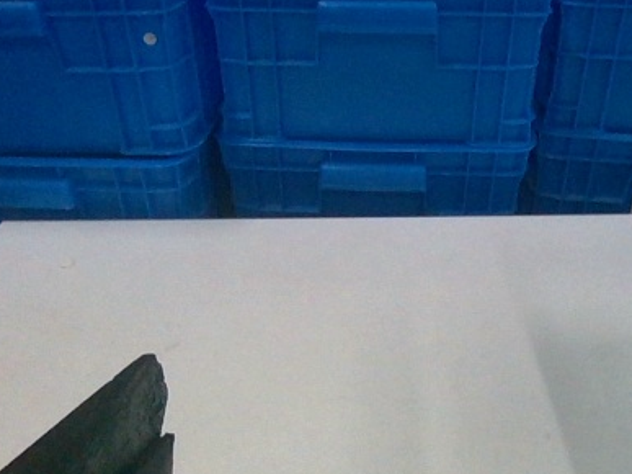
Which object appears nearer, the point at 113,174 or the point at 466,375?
the point at 466,375

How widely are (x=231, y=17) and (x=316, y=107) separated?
4.28 inches

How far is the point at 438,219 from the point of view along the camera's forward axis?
60.3 centimetres

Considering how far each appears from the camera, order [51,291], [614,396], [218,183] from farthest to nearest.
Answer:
[218,183], [51,291], [614,396]

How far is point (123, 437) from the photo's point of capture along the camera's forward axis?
8.7cm

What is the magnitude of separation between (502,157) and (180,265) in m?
0.312

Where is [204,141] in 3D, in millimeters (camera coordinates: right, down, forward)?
(-105, -91, 641)

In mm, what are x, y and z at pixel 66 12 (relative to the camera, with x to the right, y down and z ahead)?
(-199, -180, 544)

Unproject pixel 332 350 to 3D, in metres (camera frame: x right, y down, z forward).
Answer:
(0.012, 0.079, 0.464)

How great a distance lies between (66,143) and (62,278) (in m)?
0.134

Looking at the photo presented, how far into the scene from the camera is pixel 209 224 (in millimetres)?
614

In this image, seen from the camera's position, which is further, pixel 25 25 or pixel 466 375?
pixel 25 25

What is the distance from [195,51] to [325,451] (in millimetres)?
374

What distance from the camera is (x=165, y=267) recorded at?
561 mm

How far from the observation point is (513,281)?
1.700 feet

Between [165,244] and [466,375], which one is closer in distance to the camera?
[466,375]

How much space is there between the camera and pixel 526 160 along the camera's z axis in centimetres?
62.5

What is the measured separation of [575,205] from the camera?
681mm

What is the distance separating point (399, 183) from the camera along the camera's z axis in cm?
63.1

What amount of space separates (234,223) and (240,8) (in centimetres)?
18.9

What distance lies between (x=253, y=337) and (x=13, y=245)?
0.254 m

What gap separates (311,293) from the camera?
0.522m

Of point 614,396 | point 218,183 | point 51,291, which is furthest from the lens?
point 218,183
